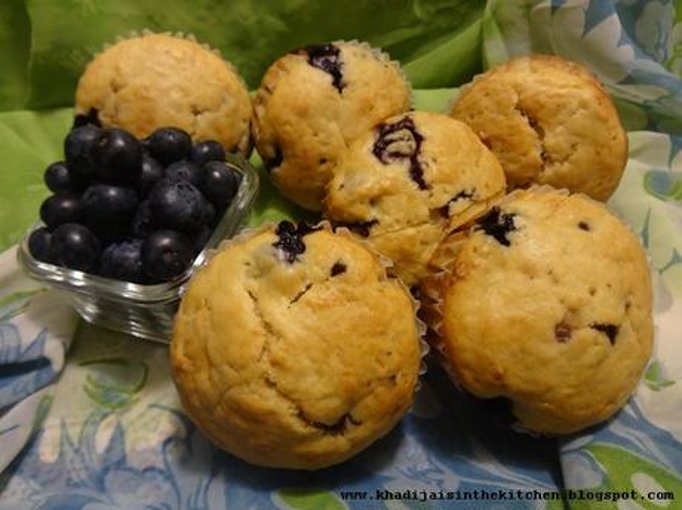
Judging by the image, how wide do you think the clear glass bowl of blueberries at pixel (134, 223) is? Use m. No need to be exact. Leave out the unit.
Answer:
0.07
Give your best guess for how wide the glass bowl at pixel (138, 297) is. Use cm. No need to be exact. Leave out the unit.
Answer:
7
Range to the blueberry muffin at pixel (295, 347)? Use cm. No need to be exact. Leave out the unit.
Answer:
32
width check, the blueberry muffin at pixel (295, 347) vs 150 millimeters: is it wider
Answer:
no
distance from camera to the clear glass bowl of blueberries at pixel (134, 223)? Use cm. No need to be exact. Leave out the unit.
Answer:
38
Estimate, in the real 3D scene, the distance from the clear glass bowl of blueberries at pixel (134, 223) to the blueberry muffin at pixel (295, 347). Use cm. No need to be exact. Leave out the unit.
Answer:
9
